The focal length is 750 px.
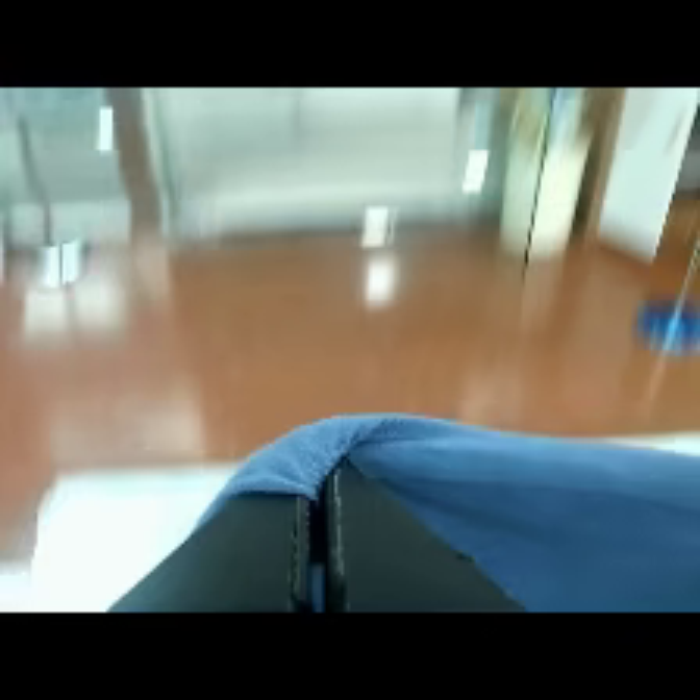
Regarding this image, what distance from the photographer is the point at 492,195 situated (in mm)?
1488
